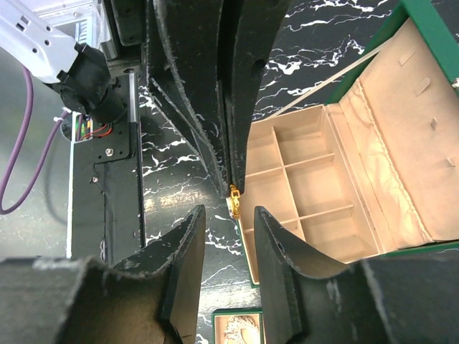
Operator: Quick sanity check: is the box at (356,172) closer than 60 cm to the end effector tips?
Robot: Yes
